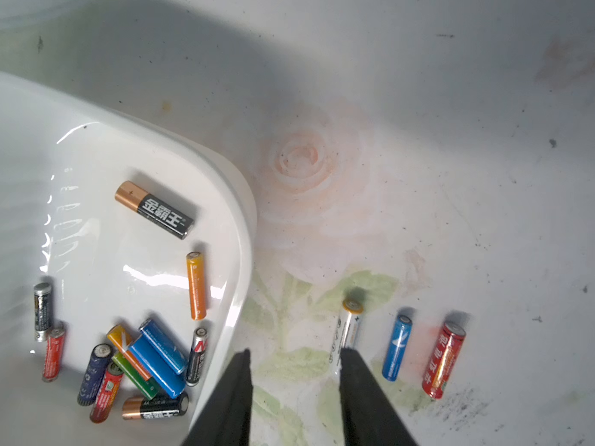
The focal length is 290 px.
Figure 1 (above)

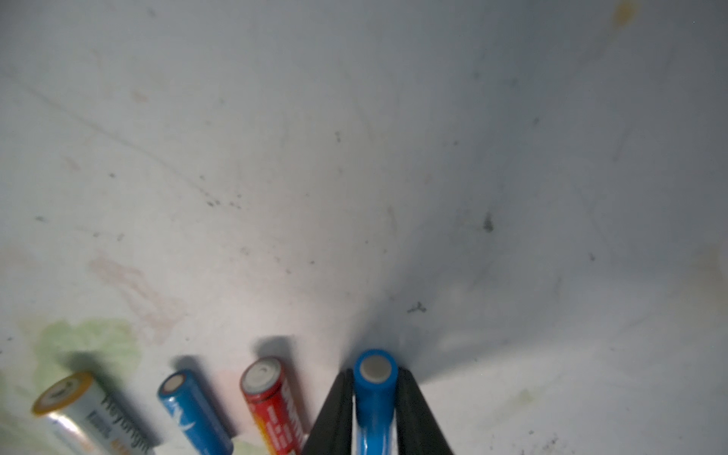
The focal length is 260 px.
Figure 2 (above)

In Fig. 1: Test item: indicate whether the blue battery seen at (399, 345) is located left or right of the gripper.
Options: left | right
right
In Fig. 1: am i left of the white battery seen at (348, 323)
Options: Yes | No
Yes
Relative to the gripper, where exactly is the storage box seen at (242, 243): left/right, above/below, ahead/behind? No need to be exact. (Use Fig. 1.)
Left: 2 centimeters, up: 1 centimeter, forward: 4 centimeters
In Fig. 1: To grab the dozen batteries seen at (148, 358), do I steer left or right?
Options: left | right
left
